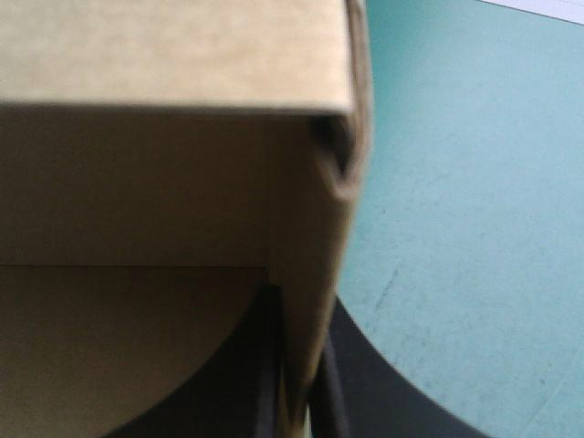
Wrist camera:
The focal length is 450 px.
Comparing the point at 487,98 and the teal-green cover at 474,229, the more distant object is the point at 487,98.
Comparing the point at 386,383 and the point at 468,354, the more distant object is the point at 468,354.
Comparing the point at 457,52 and the point at 563,178, the more distant object is the point at 457,52.
Comparing the point at 565,245 and the point at 386,403, the more distant object is the point at 565,245.
